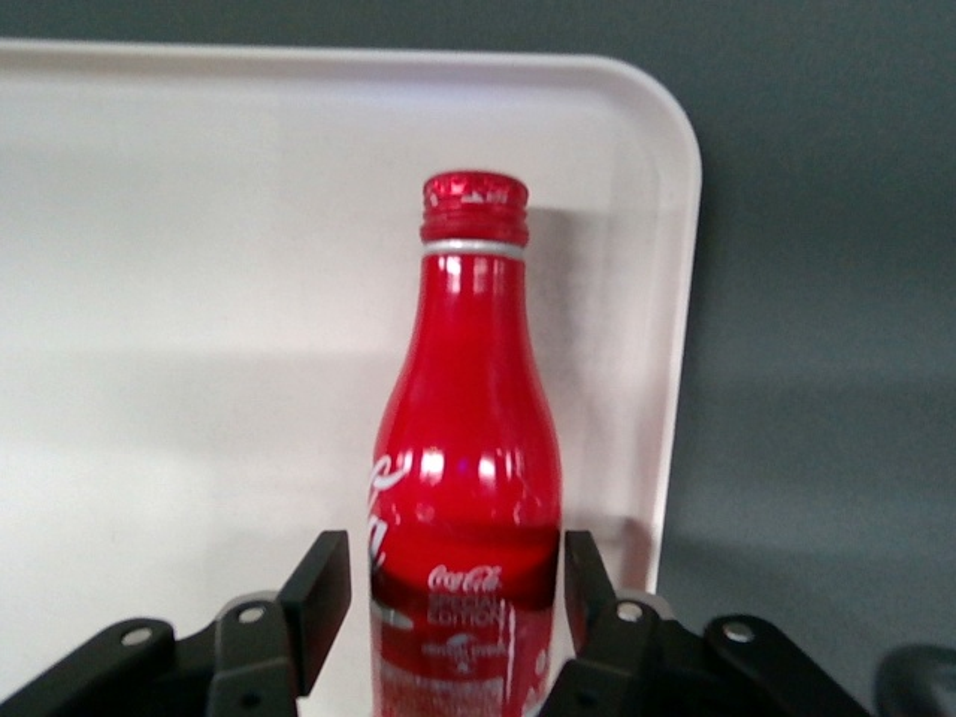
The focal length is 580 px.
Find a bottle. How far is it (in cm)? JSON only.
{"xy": [466, 471], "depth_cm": 13.2}
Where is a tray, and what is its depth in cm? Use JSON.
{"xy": [211, 208], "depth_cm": 20.1}
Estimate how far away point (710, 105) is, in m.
0.18
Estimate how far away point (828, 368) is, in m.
0.18
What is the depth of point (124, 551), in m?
0.21
